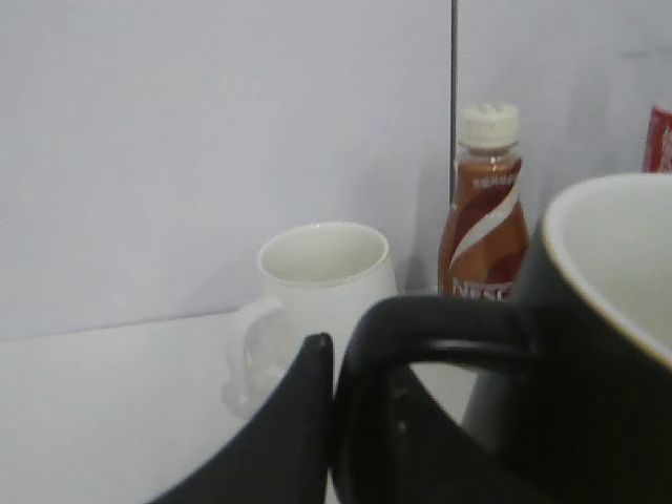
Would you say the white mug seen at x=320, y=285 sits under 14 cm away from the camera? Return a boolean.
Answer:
False
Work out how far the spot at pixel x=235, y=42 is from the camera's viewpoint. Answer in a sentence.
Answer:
It's about 34.1 cm away.
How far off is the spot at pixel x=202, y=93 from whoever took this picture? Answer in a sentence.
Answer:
The camera is 35.2 cm from the spot at pixel x=202, y=93.
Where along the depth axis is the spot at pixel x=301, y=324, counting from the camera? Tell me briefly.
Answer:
Looks like 29.0 cm.
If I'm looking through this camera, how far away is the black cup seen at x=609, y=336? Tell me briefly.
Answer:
Somewhere near 6.9 cm.
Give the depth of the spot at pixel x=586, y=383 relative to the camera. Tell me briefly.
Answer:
About 7.3 cm.
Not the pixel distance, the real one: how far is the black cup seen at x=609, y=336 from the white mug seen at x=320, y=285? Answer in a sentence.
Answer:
It comes to 21.7 cm.
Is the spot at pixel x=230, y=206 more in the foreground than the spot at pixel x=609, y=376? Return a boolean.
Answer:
False
